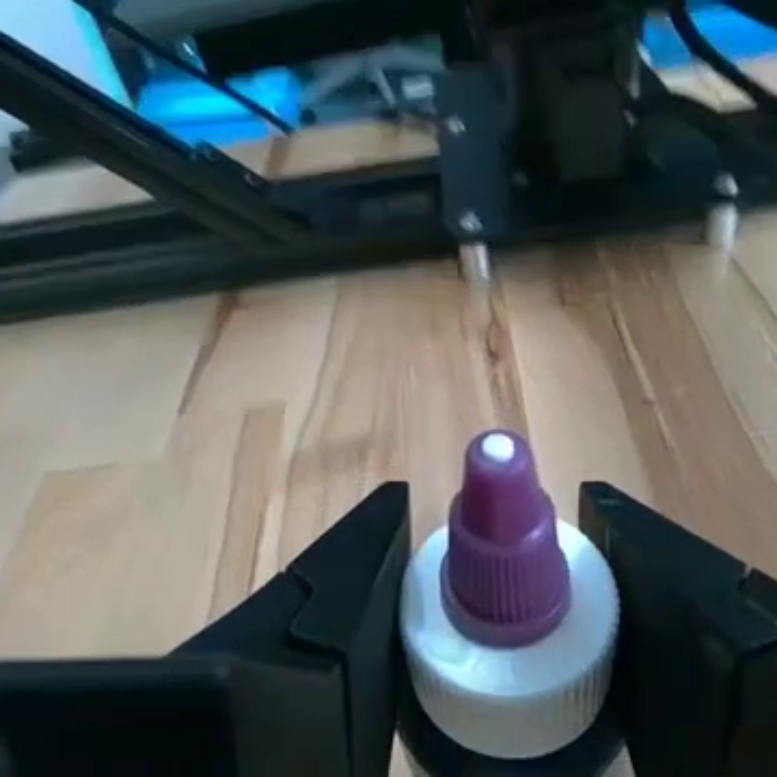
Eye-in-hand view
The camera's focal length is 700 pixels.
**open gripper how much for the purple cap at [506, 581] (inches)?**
0.5 in

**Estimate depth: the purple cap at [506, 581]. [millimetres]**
78 mm

